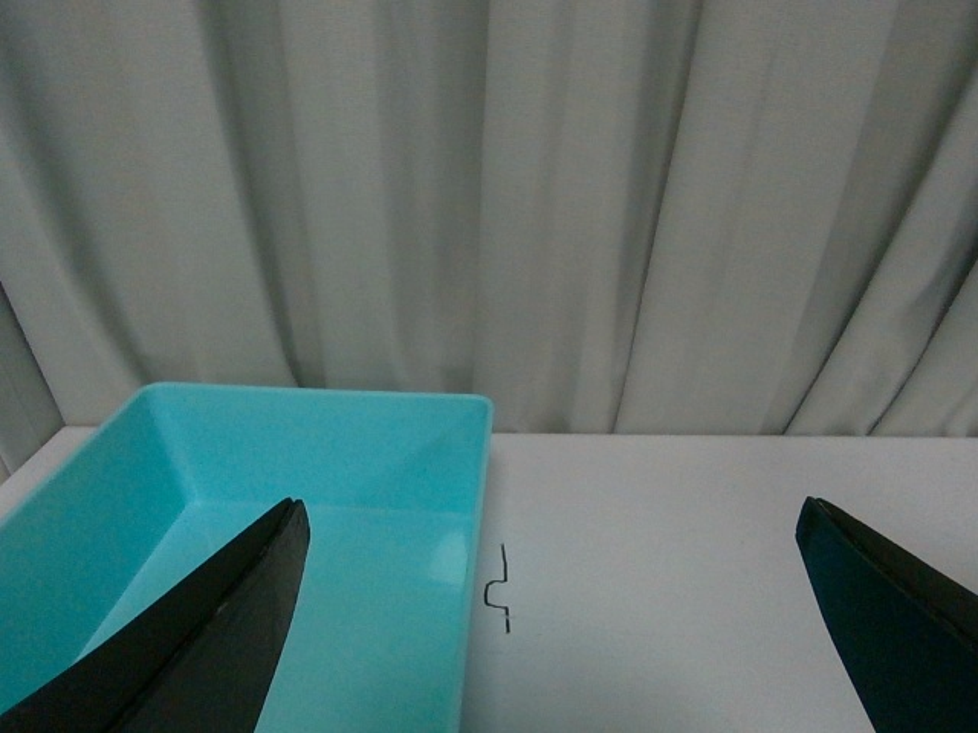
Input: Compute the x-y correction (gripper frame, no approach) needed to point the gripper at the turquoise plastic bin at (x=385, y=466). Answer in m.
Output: Left 0.082 meters / down 0.207 meters
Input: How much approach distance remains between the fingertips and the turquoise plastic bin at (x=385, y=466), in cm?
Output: 27.1 centimeters
